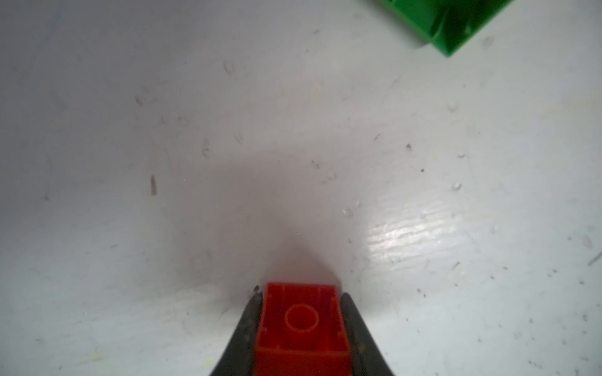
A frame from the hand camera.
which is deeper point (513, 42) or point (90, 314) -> point (90, 314)
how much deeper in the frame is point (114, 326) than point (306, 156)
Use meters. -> 0.025m
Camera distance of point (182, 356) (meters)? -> 0.111m
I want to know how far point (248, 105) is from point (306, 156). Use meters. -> 0.029m
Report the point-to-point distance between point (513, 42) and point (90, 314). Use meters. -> 0.212m
